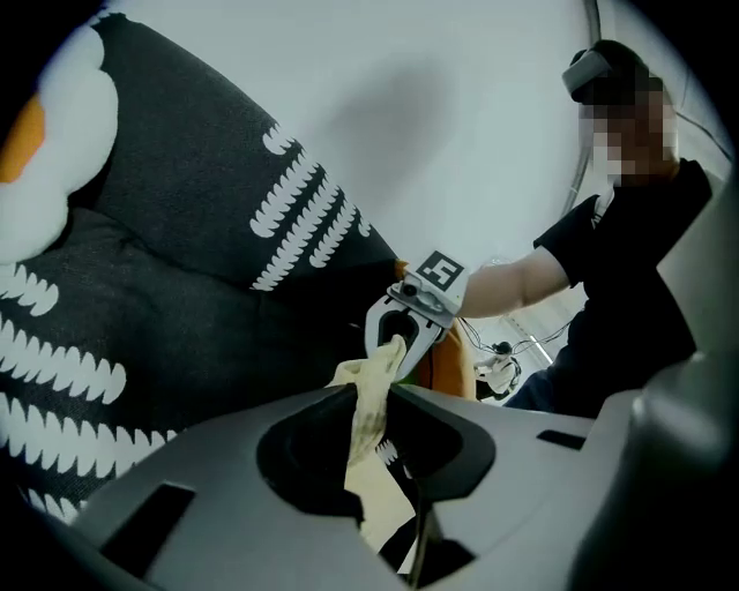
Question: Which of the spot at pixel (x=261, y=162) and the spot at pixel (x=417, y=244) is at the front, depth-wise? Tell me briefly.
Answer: The spot at pixel (x=261, y=162) is in front.

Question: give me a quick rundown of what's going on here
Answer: A person in a black t-shirt with a headset is reaching in with a second gripper toward a cream piece of fabric at the near gripper's jaws. On the left is a dark fabric surface with white jagged patterns, plus a white puffy item with an orange centre. The wall behind is pale.

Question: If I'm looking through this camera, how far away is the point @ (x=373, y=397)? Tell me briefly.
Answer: I'd estimate 100 mm.

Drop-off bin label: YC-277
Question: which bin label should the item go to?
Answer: It should go to the bin labelled YC-277.

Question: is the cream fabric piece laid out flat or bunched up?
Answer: It's bunched up between the grippers.

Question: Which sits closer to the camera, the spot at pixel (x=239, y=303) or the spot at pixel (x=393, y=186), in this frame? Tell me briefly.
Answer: It's the spot at pixel (x=239, y=303).

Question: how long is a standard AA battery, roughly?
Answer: A standard AA battery is about 50 mm long.

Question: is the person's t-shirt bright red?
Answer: No, it's black.

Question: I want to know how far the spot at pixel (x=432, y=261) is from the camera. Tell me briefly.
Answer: Close to 244 mm.

